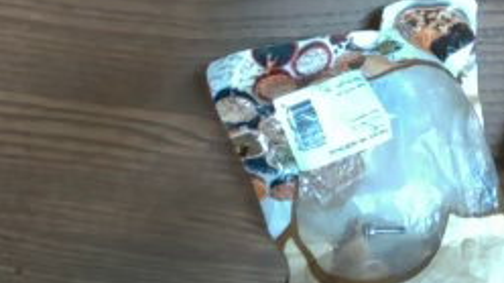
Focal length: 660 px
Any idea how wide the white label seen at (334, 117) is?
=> 0.047 m
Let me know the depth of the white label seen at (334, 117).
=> 0.316 m
